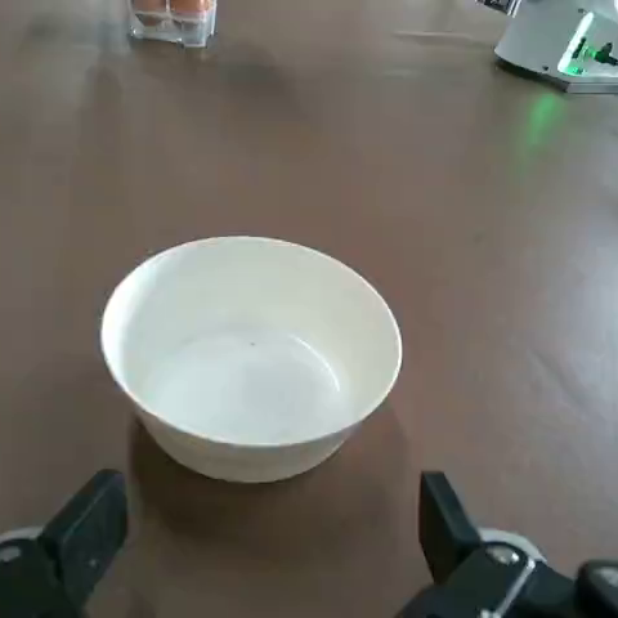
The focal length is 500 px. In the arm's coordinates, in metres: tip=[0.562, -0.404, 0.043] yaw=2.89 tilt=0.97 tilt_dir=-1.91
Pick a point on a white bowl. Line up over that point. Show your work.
White bowl: at (252, 350)
Spot straight below the gripper: (265, 541)
Error right in the image ≈ -0.013 m
Error up in the image ≈ 0.092 m
Image right, in the arm's axes = (cos(yaw), sin(yaw)) = (cos(2.89), sin(2.89)) = (-0.969, 0.249)
Image up, in the arm's axes = (-sin(yaw), cos(yaw)) = (-0.249, -0.969)
Move = error right * image right + error up * image up = -0.013 * (-0.969, 0.249) + 0.092 * (-0.249, -0.969) = (-0.010, -0.092) m
Target = tip + move = (0.562, -0.404) + (-0.010, -0.092) = (0.552, -0.496) m
Distance to move = sqrt((-0.010)^2 + (-0.092)^2) = 0.093 m
Lined up before the move (within 0.02 m)? 0.093 >= 0.02, so no
